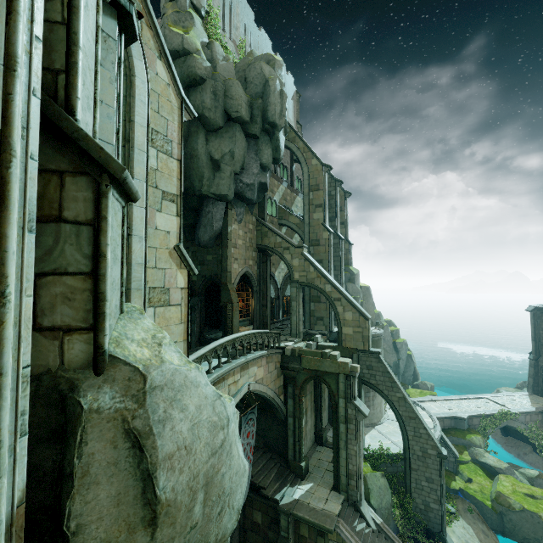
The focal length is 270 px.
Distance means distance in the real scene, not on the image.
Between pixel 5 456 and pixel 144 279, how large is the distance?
750cm

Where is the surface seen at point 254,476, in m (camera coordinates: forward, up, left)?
(16.45, -12.42, 1.05)

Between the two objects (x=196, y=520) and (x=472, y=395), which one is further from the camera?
(x=472, y=395)

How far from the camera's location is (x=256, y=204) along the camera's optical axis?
2447cm

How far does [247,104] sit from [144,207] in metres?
15.3

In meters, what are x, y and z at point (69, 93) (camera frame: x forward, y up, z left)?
(2.49, 1.63, 1.86)

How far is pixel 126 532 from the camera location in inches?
84.4

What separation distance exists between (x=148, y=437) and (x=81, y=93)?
3190 millimetres

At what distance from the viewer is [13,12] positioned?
1745 mm

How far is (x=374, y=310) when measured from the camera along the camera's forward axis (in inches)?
1342

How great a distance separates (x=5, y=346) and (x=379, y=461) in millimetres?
23614

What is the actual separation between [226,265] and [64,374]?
1846 cm

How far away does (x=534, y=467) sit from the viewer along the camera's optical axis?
25719 mm

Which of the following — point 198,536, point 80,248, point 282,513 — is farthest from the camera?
point 282,513

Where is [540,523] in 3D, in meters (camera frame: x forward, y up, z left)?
(17.08, -15.82, -16.94)

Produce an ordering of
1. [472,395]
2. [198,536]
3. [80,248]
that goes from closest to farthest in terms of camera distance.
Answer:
[80,248]
[198,536]
[472,395]

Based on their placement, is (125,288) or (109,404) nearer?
(109,404)

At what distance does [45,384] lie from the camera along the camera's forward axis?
91.2 inches

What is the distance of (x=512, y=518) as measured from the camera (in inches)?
713

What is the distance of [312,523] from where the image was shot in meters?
14.2

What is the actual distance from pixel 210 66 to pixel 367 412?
80.9ft

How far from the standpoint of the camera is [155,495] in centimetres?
221

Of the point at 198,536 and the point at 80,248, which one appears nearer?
the point at 80,248
